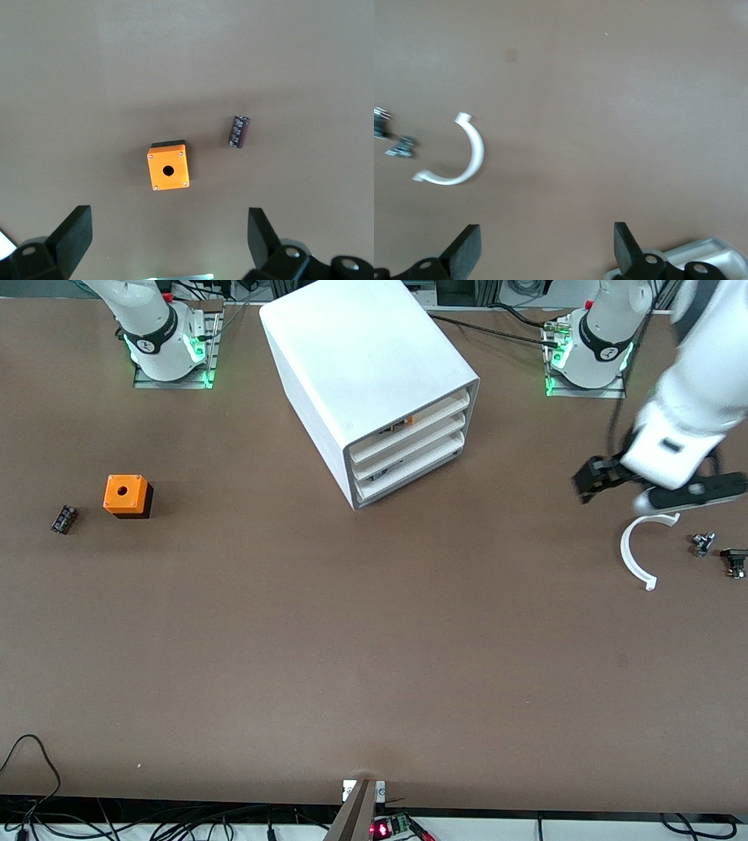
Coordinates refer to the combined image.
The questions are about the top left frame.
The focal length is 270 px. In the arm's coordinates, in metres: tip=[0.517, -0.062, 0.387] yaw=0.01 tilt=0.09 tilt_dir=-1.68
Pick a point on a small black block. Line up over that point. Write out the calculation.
Small black block: at (239, 131)
Where the gripper would land: (184, 106)
Error right in the image ≈ 0.108 m
Error up in the image ≈ -0.048 m
Image right, in the arm's axes = (cos(yaw), sin(yaw)) = (cos(0.01), sin(0.01)) = (1.000, 0.010)
Image up, in the arm's axes = (-sin(yaw), cos(yaw)) = (-0.010, 1.000)
Move = error right * image right + error up * image up = 0.108 * (1.000, 0.010) + (-0.048) * (-0.010, 1.000) = (0.108, -0.047) m
New position = tip + move = (0.517, -0.062) + (0.108, -0.047) = (0.625, -0.109) m
Distance to move = sqrt(0.108^2 + (-0.047)^2) = 0.118 m
Lined up before the move (within 0.02 m)? 0.118 >= 0.02, so no
